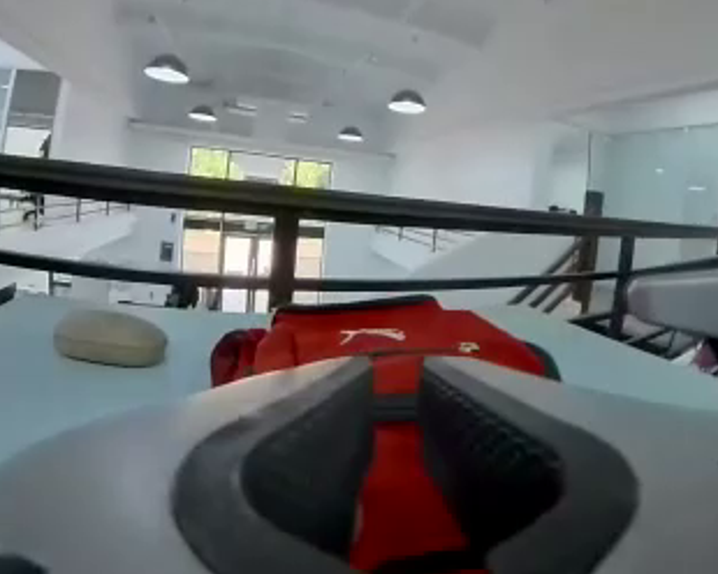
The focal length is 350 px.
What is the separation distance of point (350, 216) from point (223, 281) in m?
0.37

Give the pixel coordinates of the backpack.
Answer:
(374, 339)

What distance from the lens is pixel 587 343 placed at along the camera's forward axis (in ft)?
2.26

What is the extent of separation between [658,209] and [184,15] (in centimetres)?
764.3

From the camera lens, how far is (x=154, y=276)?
2.679ft

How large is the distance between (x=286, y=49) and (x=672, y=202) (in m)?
6.47

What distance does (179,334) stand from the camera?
65.5 cm

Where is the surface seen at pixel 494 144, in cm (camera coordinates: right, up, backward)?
(199.4, 202.2, -457.1)

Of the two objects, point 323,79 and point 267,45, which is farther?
point 323,79

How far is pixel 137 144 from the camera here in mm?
6119

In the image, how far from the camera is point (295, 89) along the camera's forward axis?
19.668 ft

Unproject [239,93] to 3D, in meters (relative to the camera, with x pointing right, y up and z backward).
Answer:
(-2.407, 3.586, -5.904)

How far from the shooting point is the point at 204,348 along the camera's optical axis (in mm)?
615

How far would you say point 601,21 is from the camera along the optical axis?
2.44 m

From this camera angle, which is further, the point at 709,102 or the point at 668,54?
the point at 709,102

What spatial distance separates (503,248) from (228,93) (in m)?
5.79

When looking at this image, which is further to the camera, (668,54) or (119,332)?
(668,54)

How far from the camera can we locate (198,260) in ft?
26.12
